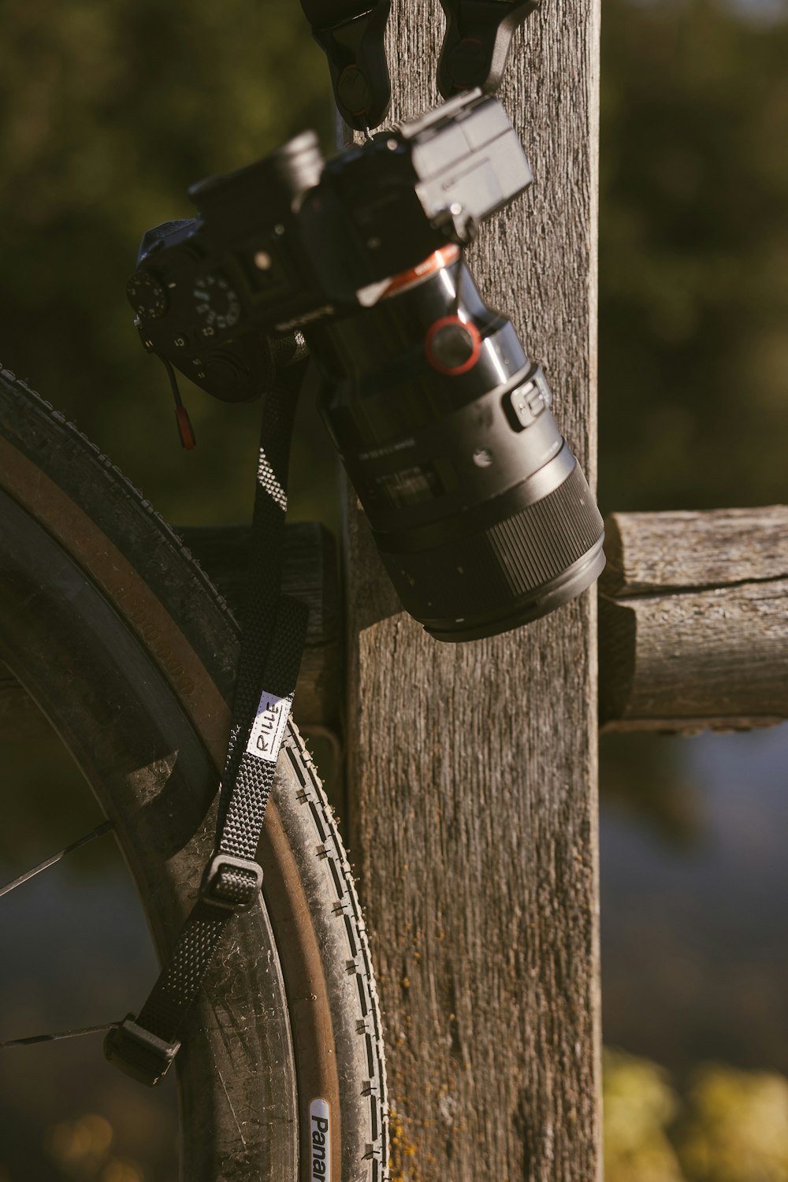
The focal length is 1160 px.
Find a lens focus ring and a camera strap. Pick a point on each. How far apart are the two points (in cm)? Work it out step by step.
Lens focus ring: pixel (504, 567), depth ≈ 41.6 cm
Camera strap: pixel (240, 763), depth ≈ 43.0 cm
Gap across the image ≈ 12.1 cm
Depth gap = 43.0 − 41.6 = 1.4 cm
Straight-line distance = √(gap across the image² + depth gap²) = √(12.1² + 1.4²) = 12.2 cm
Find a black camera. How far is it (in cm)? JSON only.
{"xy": [392, 356], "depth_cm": 40.4}
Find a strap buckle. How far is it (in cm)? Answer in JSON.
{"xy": [139, 1052], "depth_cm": 41.9}
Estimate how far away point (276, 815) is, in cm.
44.2
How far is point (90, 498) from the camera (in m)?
0.437
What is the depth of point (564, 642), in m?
0.530
